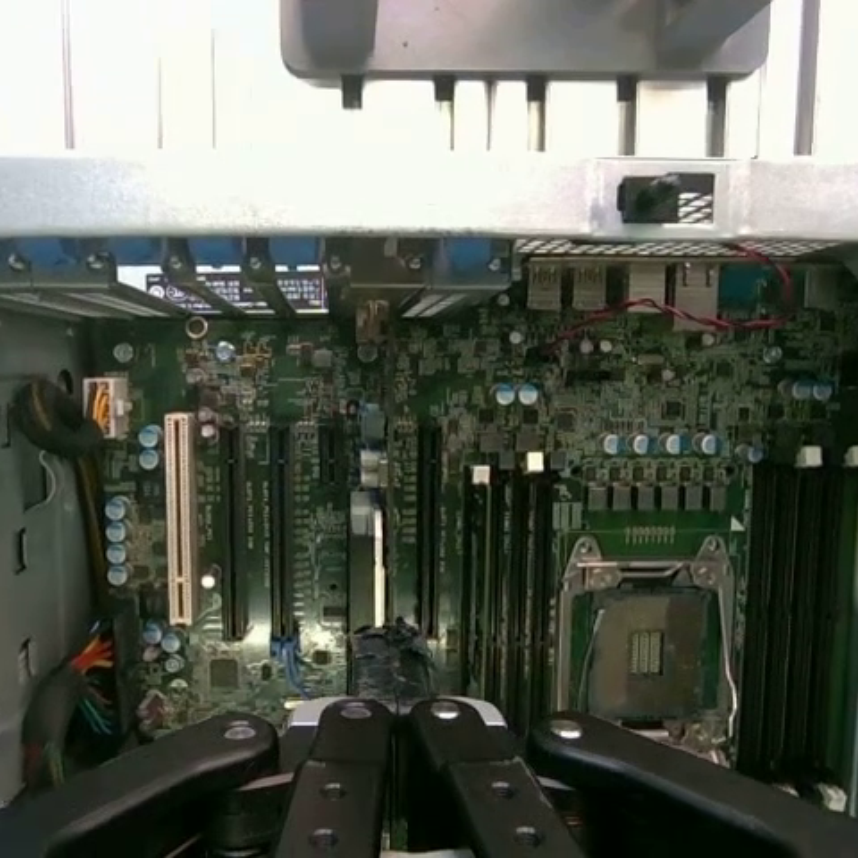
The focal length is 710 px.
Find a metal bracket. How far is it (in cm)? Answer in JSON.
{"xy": [356, 36], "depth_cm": 28.4}
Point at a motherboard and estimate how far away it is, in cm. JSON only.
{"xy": [510, 478], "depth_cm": 28.9}
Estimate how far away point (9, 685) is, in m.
0.23
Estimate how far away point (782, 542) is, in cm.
29.7
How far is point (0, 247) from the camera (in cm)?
17.5
